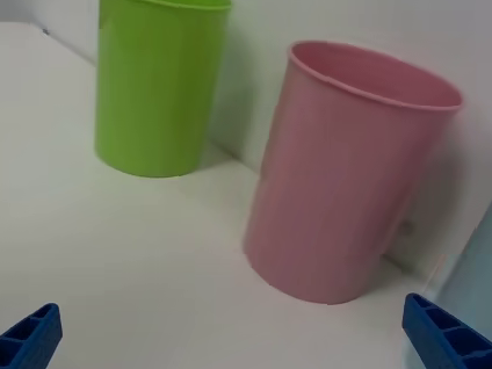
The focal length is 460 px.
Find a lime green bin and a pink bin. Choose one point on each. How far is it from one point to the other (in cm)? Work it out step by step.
Lime green bin: pixel (159, 57), depth ≈ 50.8 cm
Pink bin: pixel (344, 150), depth ≈ 37.2 cm
Difference in the image plane ≈ 20.5 cm
Depth difference = 50.8 - 37.2 = 13.6 cm
Distance = √(difference in the image plane² + depth difference²) = √(20.5² + 13.6²) = 24.6 cm
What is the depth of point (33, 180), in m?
0.536
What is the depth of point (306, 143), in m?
0.389
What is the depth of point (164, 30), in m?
0.491
